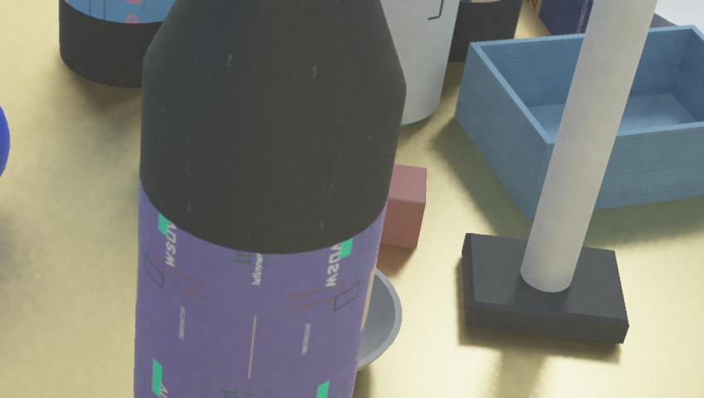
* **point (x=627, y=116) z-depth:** 71.5 centimetres
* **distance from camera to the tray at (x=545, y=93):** 70.7 centimetres
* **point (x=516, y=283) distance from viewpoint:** 57.0 centimetres
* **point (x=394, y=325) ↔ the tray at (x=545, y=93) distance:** 23.0 centimetres
